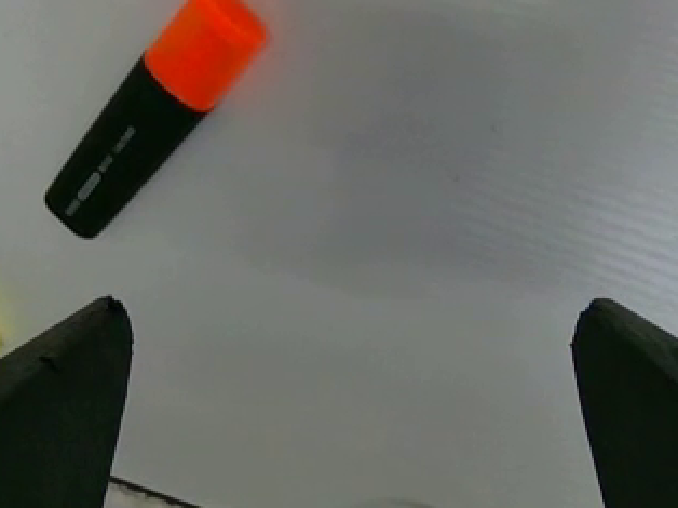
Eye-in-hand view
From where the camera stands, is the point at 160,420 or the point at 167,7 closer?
Pretty sure it's the point at 167,7.
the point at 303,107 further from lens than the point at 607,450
yes
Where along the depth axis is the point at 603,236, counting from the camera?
I'd estimate 258 mm.
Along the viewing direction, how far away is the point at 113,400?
Roughly 142 mm from the viewpoint.
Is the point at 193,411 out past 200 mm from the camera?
yes
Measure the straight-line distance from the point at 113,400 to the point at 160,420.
Around 207 mm.
